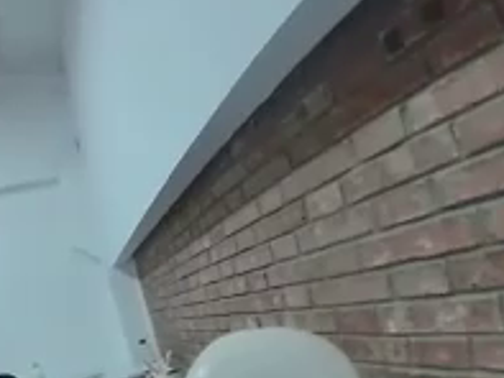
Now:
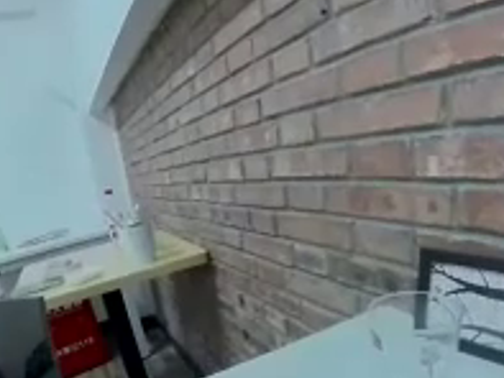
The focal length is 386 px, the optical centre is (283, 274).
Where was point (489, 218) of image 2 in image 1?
[432, 358]
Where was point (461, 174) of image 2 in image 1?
[410, 331]
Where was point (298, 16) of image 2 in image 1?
[285, 218]
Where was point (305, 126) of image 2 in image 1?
[302, 296]
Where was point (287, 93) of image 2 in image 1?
[286, 271]
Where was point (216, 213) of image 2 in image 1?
hidden
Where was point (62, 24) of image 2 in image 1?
[82, 190]
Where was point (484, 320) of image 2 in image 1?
out of view
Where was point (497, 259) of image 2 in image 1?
out of view
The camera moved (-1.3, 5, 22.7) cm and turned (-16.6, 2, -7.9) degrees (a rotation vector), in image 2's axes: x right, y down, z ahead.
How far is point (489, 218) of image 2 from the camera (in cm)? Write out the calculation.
Match in image 1: (432, 358)
Lens distortion: too large to triangulate
Depth ≈ 38.4 cm
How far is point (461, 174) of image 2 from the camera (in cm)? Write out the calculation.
Match in image 1: (410, 331)
Lens distortion: too large to triangulate
Depth ≈ 39.9 cm
